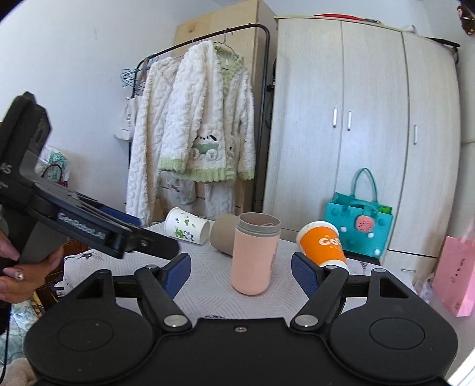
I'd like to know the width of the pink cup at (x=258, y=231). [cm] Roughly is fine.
It measures about 6 centimeters.
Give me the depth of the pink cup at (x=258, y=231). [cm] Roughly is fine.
It's roughly 27 centimeters from the lens.
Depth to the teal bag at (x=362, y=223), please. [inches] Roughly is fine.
The depth is 30 inches.
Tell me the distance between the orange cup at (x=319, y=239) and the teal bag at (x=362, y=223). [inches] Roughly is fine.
approx 20 inches
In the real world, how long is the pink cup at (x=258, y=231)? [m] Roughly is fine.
That's around 0.12 meters.
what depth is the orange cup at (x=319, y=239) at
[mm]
I'd estimate 374 millimeters.
